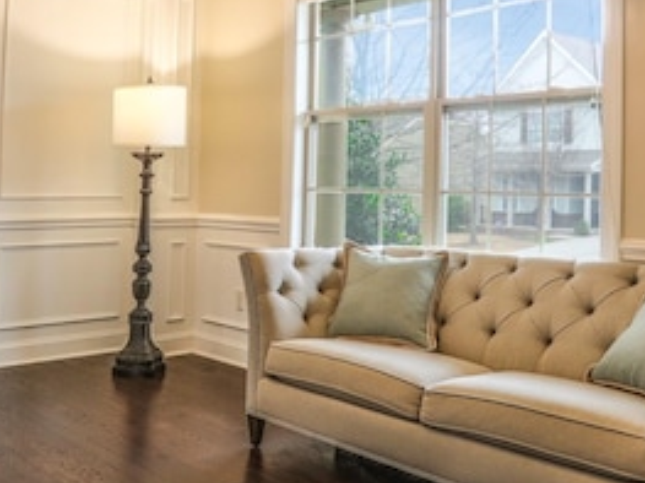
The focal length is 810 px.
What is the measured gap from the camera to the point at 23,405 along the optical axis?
3.68 metres

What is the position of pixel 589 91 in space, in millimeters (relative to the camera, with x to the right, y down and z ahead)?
(1029, -586, 3422)

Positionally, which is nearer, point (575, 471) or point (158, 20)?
point (575, 471)

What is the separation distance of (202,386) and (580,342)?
211cm

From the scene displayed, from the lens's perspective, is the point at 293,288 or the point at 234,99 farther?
the point at 234,99

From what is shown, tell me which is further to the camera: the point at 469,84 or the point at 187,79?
the point at 187,79

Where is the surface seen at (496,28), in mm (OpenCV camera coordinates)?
(739, -932, 3748)

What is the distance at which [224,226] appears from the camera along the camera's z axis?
5000 mm

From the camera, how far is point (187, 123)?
16.5 feet

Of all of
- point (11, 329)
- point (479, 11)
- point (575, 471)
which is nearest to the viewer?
point (575, 471)

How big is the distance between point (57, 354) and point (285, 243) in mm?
1531

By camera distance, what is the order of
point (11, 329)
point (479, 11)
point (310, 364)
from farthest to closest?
point (11, 329) → point (479, 11) → point (310, 364)

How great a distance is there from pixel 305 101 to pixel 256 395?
1.91 m

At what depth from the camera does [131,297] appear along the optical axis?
5.04 m

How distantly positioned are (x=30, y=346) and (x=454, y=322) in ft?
8.54

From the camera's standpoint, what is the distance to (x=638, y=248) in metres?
3.23

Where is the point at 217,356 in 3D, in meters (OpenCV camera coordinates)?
(-0.67, 0.72, 5.02)

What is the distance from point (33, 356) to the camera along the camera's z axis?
4.59 meters

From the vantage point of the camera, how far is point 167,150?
5092mm

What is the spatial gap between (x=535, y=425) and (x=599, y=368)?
1.34 ft

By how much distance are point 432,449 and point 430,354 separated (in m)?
0.52

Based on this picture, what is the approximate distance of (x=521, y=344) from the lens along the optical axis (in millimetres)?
3016

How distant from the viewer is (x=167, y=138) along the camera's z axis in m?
4.40
